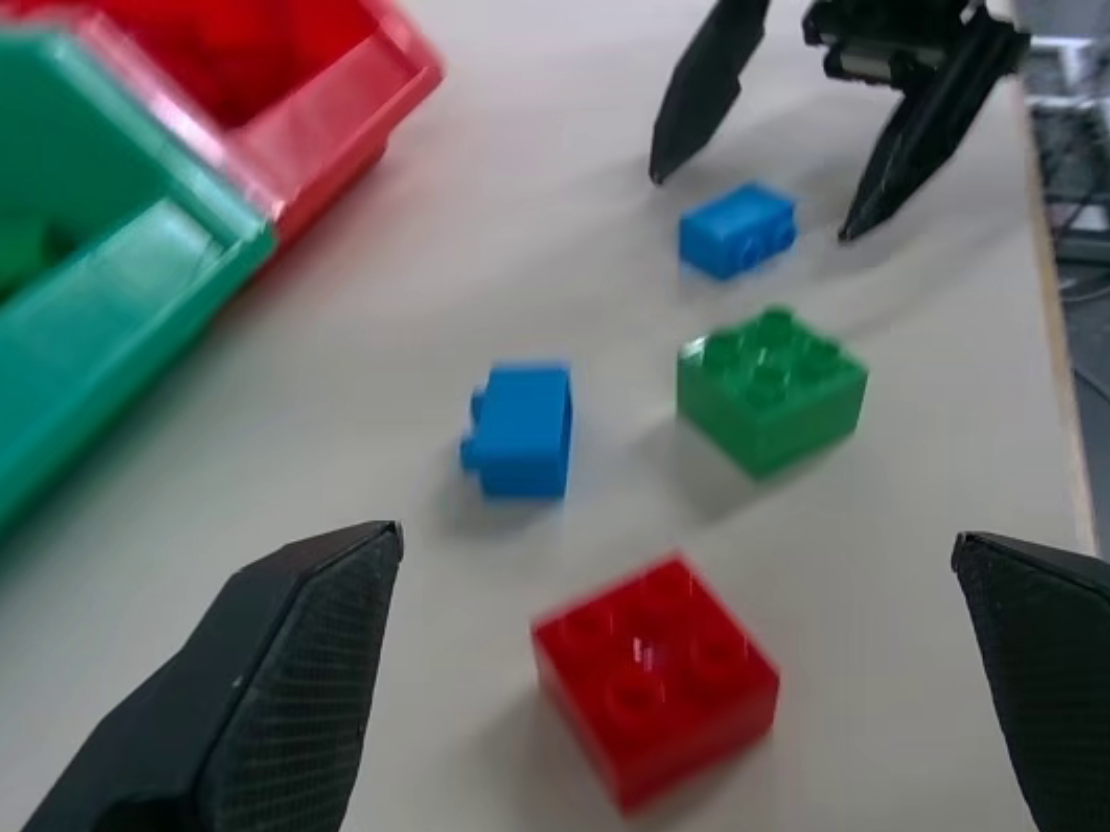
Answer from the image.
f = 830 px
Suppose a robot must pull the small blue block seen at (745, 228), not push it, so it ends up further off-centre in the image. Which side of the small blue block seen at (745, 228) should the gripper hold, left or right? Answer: Right
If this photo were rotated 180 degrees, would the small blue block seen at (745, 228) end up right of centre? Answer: No
